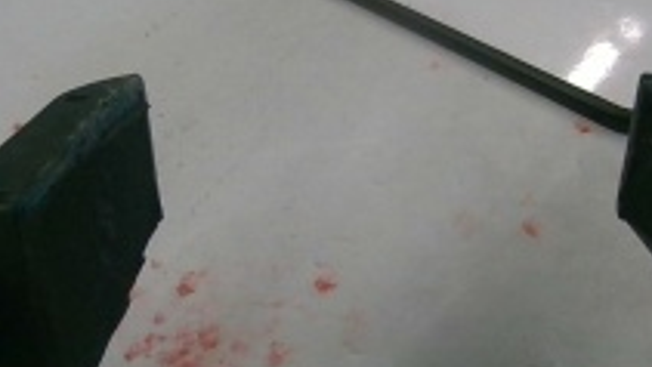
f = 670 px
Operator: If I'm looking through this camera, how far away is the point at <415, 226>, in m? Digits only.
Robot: 0.150
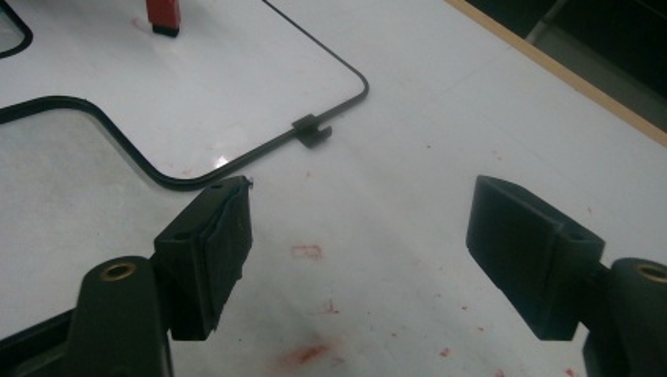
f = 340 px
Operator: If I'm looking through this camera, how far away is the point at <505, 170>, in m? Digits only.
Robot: 0.239
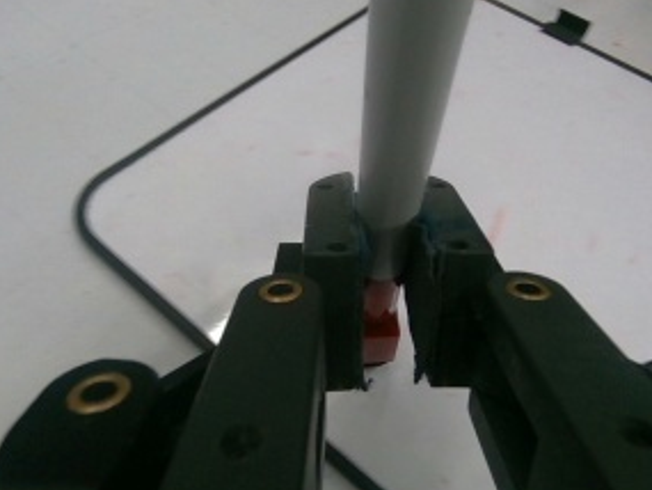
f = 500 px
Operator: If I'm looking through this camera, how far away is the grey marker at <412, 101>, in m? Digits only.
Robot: 0.075
